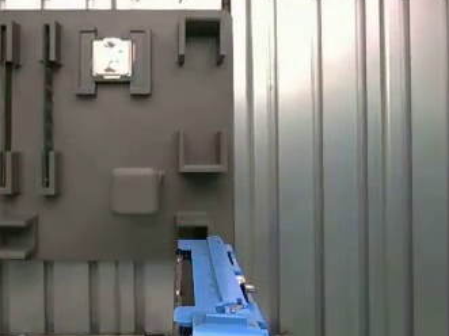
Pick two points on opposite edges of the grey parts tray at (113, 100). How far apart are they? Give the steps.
Physical span: about 21.5 cm
Opposite edges: (113, 11), (113, 259)
Apparent span = 259 - 11 = 248 px
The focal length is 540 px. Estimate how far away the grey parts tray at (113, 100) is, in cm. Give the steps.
Depth = focal length * physical span / apparent span = 540 * 21.5 / 248 = 46.8 cm
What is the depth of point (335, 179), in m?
0.477
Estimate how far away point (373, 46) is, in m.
0.477
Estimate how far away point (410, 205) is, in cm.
47.7
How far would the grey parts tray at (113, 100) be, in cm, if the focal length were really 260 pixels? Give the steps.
Depth = focal length * physical span / apparent span = 260 * 21.5 / 248 = 22.5 cm
